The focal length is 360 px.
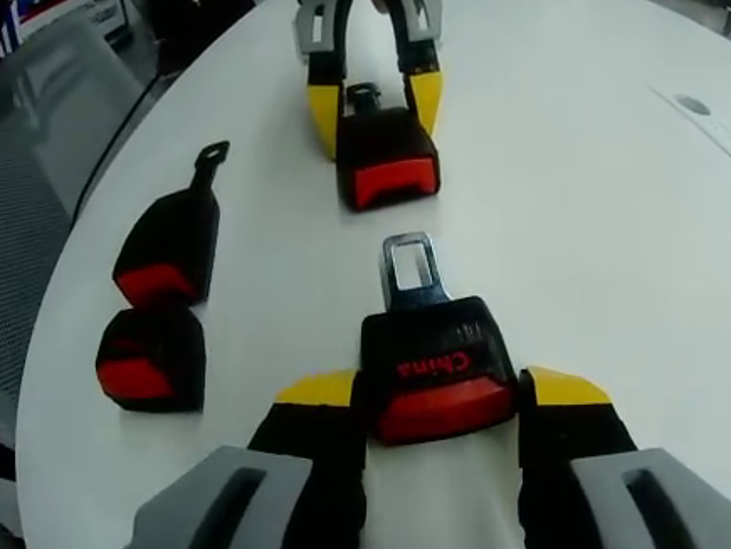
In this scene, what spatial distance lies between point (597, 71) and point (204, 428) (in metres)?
0.440

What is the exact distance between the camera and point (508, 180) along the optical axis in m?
0.197

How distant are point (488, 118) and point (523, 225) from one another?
0.377 feet

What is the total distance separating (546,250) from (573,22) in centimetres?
45.0

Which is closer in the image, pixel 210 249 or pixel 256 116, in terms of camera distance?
pixel 210 249

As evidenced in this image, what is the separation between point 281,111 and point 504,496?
323 millimetres

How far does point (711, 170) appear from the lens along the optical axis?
0.171 meters

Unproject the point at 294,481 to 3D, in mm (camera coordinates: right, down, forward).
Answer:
(-15, 41, 61)

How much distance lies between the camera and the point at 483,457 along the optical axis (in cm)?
11.2

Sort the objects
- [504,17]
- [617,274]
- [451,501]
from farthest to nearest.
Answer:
[504,17] > [617,274] > [451,501]

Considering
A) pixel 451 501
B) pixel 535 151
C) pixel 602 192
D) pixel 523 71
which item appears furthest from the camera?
pixel 523 71

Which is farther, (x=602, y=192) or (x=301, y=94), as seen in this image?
(x=301, y=94)

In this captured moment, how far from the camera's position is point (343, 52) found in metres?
0.198

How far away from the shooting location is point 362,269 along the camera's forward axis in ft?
0.569

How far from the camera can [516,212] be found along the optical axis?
7.11 inches

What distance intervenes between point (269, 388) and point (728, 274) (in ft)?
0.823

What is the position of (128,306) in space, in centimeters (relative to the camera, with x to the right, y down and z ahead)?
(-14.5, 2.4, 18.2)

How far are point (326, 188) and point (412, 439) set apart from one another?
0.511ft

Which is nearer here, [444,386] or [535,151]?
[444,386]

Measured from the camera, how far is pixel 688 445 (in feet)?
0.289

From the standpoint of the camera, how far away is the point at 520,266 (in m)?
0.160

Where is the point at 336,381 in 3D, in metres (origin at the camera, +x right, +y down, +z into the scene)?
(-0.009, 0.032, 0.104)

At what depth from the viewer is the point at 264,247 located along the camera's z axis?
192 millimetres
